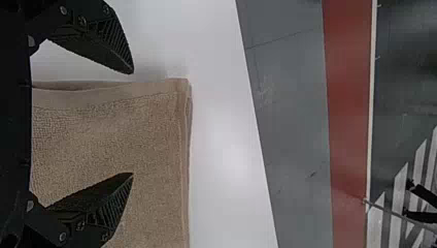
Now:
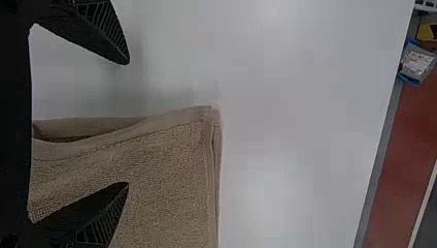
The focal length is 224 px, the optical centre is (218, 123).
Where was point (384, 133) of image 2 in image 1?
[319, 54]
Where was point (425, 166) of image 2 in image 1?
[362, 76]
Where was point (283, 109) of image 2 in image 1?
out of view
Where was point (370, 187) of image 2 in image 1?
[321, 109]
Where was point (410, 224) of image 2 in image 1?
[364, 131]
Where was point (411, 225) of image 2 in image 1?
[365, 131]
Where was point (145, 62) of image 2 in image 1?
out of view
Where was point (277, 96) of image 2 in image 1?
out of view
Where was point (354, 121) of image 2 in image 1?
out of view
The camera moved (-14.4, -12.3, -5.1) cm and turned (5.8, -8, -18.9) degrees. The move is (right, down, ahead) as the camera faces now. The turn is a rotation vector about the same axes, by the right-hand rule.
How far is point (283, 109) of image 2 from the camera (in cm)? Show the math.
In image 1: out of view, so can't triangulate
Depth by eye: about 25.8 cm
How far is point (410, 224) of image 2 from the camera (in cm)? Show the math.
In image 1: (364, 131)
Lens distortion: small
Corrected for the turn = (364, 131) rotated by (-5.8, 8, 18.9) degrees = (400, 215)
Disparity in x = 400 - 410 = -10 px
Pixels from centre = 400 - 218 = 182 px
Depth = (focal length * move right - pixels from centre * move ahead) / disparity = (224 * (-14.4) - 182 * (-5.1)) / (-10) = (-3225.6 - (-928.2)) / (-10) = -2297.4 / (-10) = 229.7 cm
